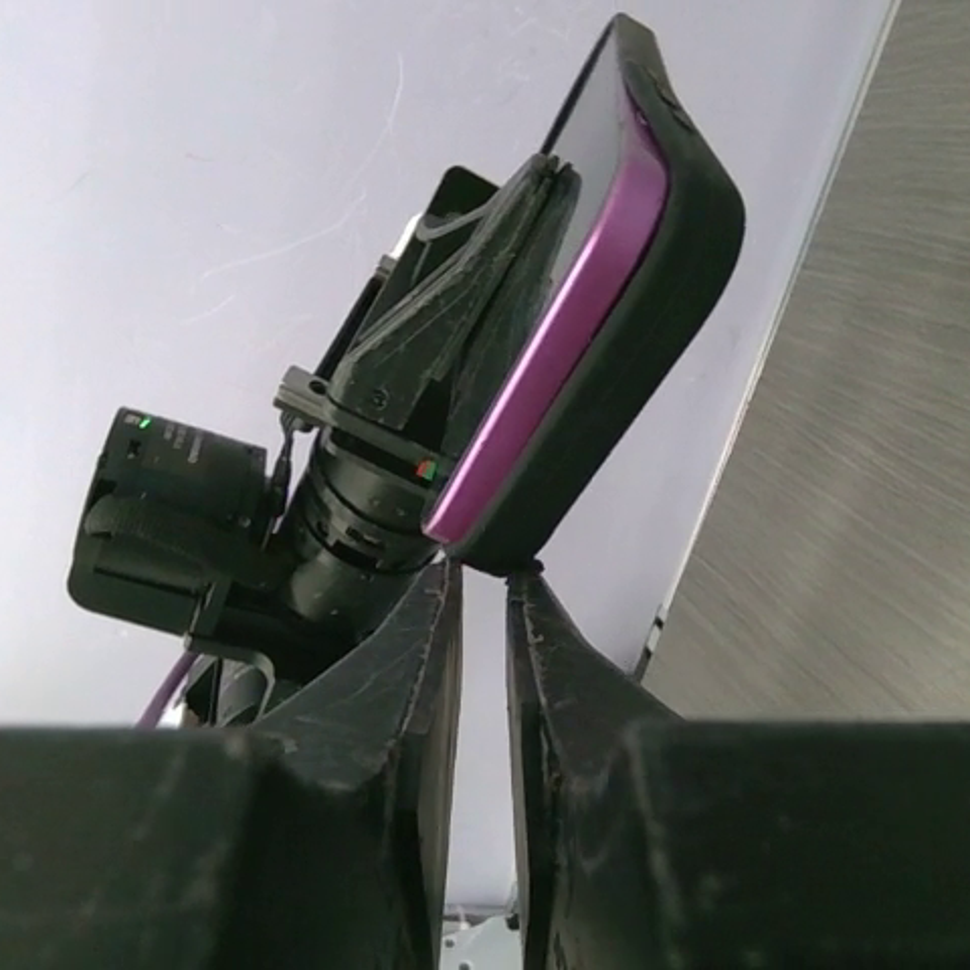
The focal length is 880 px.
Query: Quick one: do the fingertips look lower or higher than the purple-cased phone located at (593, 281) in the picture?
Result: Lower.
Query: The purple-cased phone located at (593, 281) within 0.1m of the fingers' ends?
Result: Yes.
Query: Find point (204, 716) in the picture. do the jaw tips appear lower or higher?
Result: Higher.
